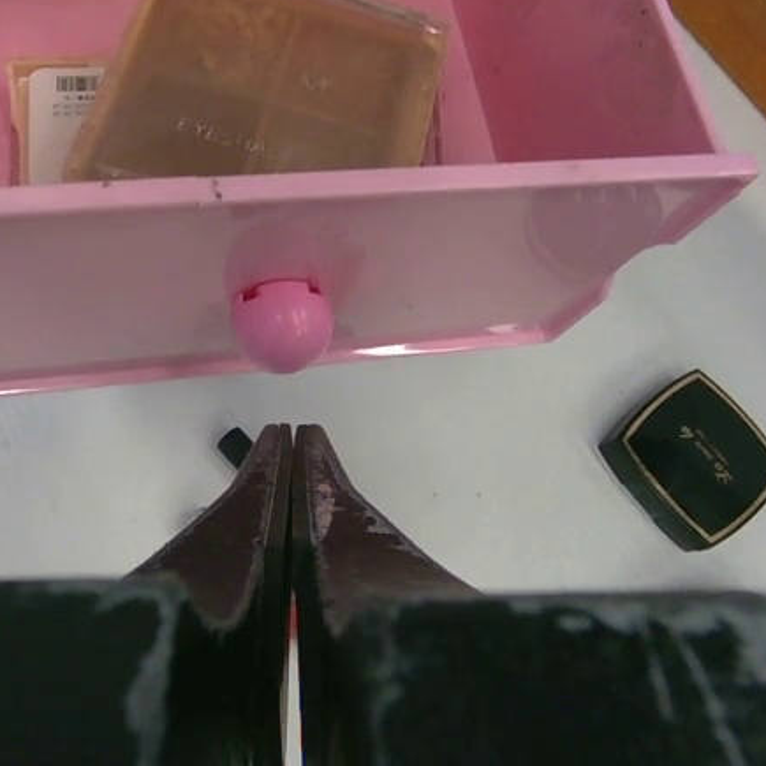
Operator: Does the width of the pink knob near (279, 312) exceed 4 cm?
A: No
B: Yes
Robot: A
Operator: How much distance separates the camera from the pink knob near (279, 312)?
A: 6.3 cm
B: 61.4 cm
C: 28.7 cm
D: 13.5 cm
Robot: D
